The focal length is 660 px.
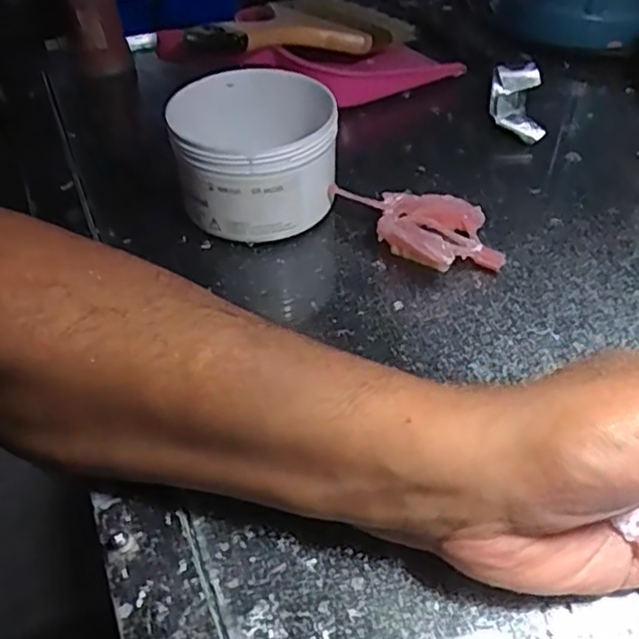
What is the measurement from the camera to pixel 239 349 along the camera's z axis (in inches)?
8.49

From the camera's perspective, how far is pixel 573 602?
0.749ft

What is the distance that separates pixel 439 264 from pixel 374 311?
0.040 meters

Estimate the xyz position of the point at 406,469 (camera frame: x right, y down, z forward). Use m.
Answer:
(0.026, 0.045, 0.200)

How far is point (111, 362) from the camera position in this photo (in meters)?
0.219

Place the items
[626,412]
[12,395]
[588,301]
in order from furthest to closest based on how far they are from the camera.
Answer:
[588,301] > [12,395] > [626,412]

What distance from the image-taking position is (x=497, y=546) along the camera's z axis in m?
0.205

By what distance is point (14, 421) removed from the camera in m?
0.240

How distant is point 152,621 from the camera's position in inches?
8.95

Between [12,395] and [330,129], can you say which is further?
[330,129]

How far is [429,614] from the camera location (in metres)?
0.226

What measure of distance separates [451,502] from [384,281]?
16.3 centimetres

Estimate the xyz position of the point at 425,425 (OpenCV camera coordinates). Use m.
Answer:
(0.033, 0.033, 0.202)

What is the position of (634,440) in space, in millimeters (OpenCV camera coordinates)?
(88, 34, 184)

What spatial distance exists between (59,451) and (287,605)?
3.91 inches

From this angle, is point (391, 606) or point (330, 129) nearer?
point (391, 606)

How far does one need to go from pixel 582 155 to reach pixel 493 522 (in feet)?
0.998

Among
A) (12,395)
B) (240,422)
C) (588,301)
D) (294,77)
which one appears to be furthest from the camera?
(294,77)

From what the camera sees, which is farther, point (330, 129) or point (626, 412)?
point (330, 129)

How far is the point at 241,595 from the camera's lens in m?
0.232

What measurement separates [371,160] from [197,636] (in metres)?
0.302

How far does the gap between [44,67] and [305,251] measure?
0.314 meters

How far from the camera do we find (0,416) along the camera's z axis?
0.792 ft
